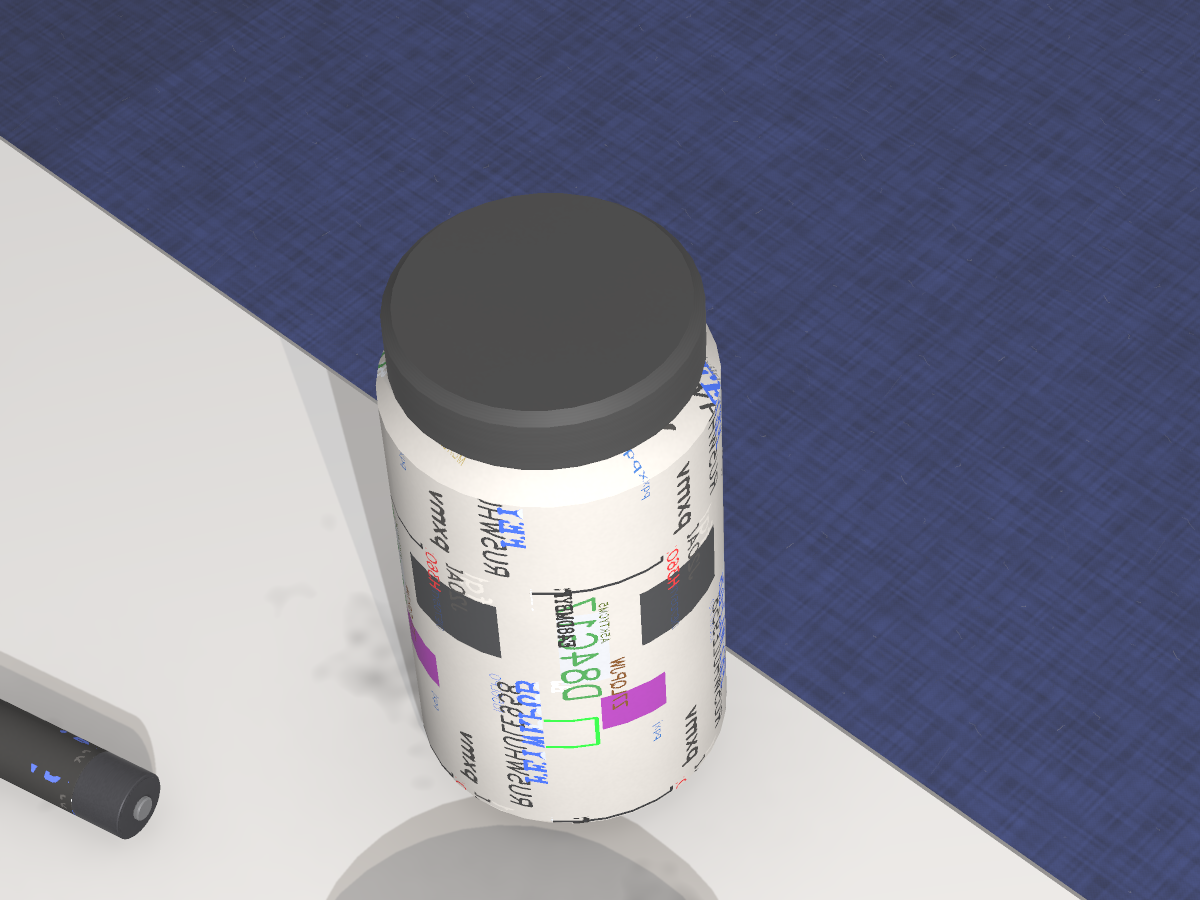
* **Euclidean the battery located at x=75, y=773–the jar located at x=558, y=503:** 135 mm
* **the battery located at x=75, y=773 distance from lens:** 605 mm
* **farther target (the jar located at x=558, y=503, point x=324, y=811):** Point x=324, y=811
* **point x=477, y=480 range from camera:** 531 mm
